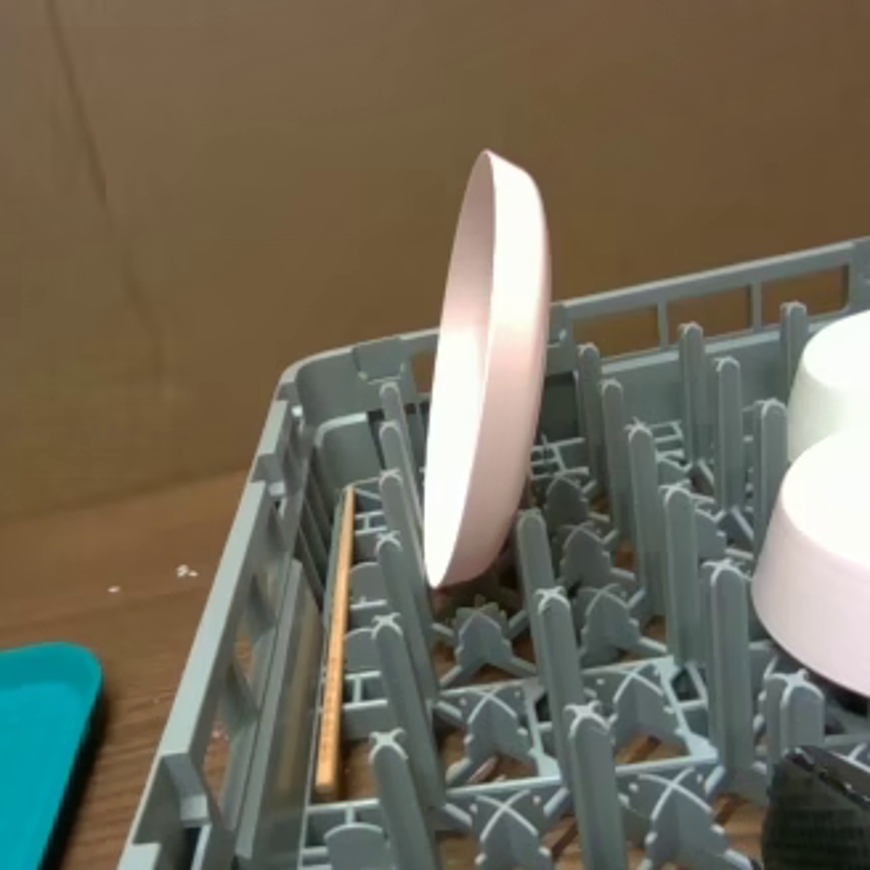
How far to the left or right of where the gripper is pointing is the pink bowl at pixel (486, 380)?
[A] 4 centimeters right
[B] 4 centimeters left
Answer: A
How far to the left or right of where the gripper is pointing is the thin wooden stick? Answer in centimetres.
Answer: 1 centimeter left
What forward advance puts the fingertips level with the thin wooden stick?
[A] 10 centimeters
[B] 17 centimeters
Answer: B
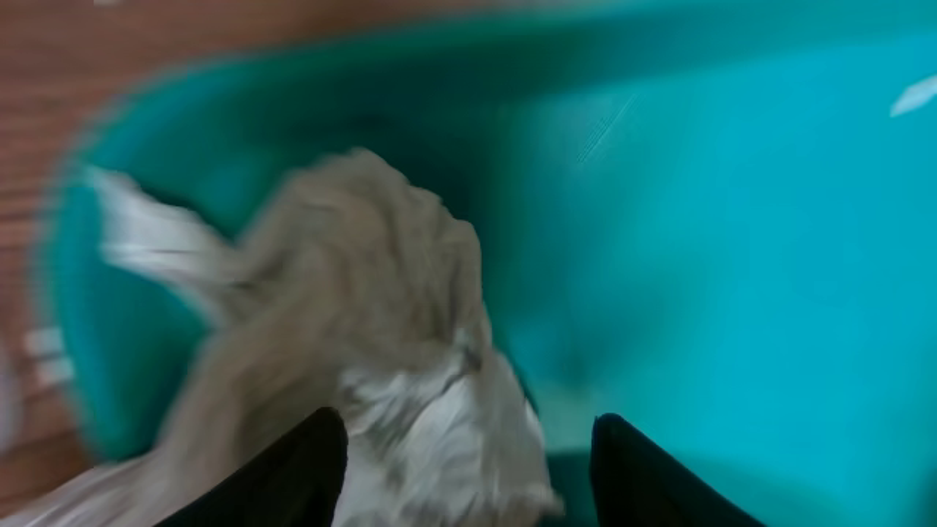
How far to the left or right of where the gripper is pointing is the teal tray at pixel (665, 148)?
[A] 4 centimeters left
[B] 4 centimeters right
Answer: B
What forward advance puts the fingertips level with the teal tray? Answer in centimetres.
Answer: 3 centimeters
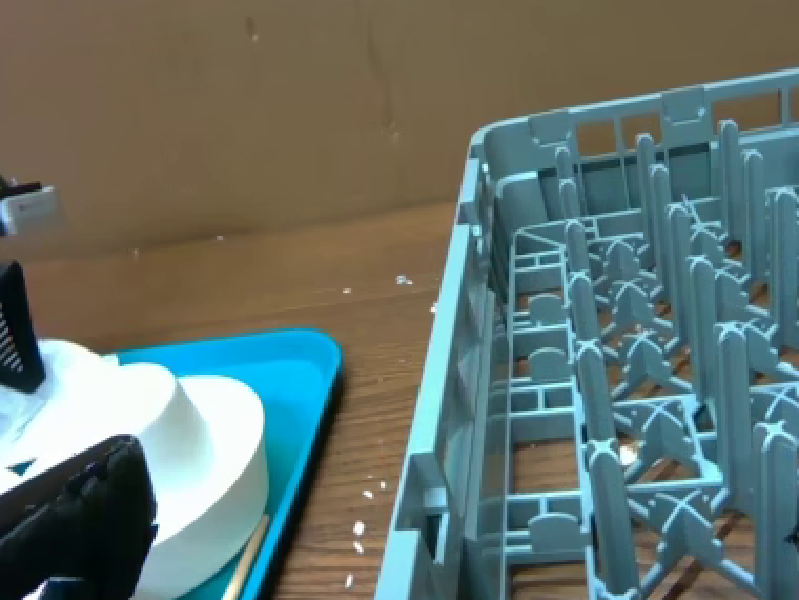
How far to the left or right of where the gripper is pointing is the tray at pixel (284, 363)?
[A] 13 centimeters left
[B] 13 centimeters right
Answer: A
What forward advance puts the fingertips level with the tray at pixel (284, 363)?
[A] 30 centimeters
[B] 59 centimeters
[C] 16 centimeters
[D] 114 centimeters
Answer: A
